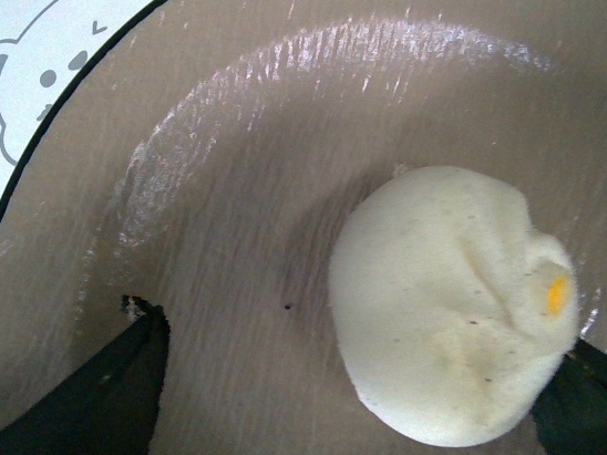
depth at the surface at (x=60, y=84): 223 mm
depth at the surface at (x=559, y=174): 122 mm
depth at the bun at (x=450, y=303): 77 mm
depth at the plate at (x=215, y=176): 147 mm
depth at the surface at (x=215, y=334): 134 mm
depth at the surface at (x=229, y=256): 140 mm
